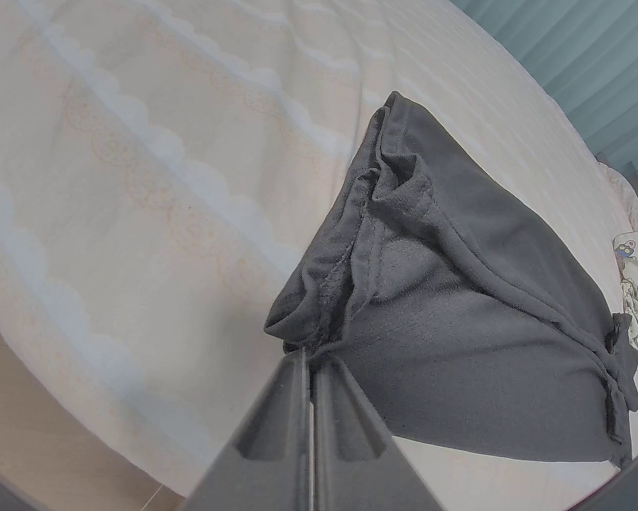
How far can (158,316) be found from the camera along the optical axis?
0.089 m

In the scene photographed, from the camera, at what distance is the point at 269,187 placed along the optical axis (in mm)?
123

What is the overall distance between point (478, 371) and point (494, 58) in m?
0.791

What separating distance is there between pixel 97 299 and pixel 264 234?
0.238ft

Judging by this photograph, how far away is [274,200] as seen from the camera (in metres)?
0.122

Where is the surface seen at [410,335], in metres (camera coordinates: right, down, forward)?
(0.048, 0.042, 0.134)

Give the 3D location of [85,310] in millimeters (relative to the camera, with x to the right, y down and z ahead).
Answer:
(-85, 23, 78)

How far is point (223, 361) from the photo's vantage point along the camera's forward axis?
0.307 feet

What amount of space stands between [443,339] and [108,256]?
0.554 feet

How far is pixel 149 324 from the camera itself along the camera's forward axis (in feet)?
0.284

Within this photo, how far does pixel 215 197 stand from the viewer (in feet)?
0.362

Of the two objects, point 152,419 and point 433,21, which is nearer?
point 152,419

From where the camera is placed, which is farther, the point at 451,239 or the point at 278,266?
the point at 451,239

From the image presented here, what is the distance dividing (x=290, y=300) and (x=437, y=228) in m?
0.099

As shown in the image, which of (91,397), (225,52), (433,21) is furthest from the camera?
(433,21)

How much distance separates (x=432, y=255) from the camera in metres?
0.154

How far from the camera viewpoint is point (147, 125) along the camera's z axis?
4.14 inches

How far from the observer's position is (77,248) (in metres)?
0.080

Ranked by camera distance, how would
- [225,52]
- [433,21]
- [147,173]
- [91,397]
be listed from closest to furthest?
[91,397], [147,173], [225,52], [433,21]

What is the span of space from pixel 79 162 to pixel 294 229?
105 mm

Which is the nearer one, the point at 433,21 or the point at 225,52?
the point at 225,52

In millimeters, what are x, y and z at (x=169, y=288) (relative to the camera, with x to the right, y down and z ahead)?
(-57, 14, 93)

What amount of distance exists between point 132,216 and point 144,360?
0.184 feet
